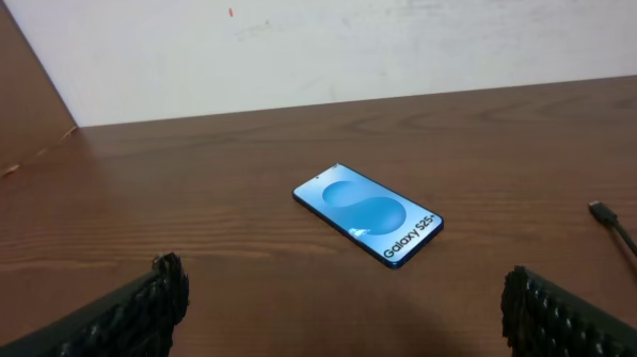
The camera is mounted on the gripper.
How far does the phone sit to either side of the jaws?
4.0 cm right
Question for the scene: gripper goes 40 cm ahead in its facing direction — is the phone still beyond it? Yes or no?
No
